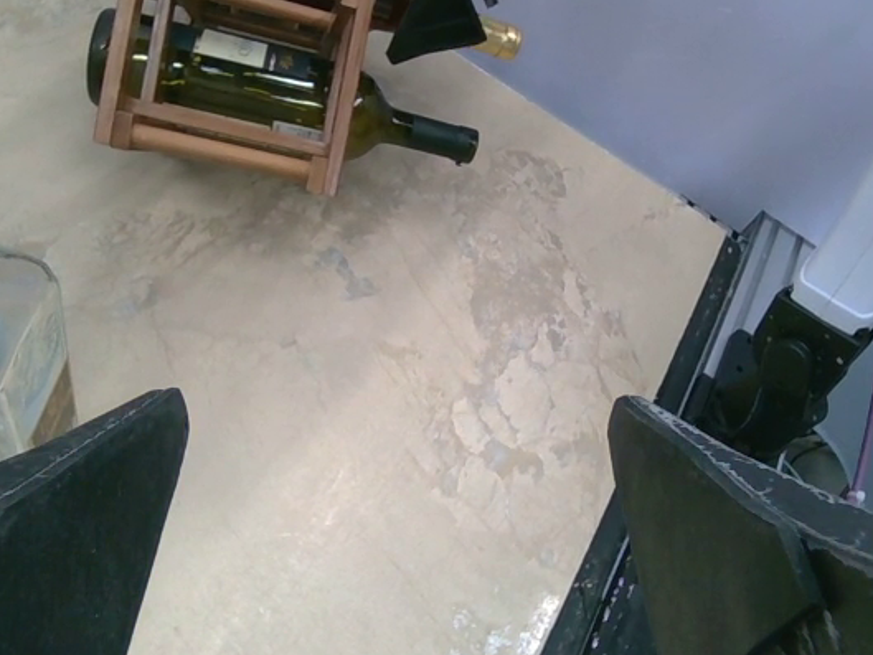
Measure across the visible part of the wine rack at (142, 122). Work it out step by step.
True size ≈ 12.9 cm
Edge pixels: (118, 0), (365, 45)
Size in pixels = √((365 - 118)² + (45 - 0)²) = 251 px
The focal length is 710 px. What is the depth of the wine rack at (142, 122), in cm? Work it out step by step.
Distance from the camera = focal length × true size / size in pixels = 710 × 12.9 / 251 = 36.5 cm
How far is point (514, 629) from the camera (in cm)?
44.5
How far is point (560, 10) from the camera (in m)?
0.775
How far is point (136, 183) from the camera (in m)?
0.559
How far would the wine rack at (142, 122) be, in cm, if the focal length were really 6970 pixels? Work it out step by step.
Distance from the camera = focal length × true size / size in pixels = 6970 × 12.9 / 251 = 358.2 cm
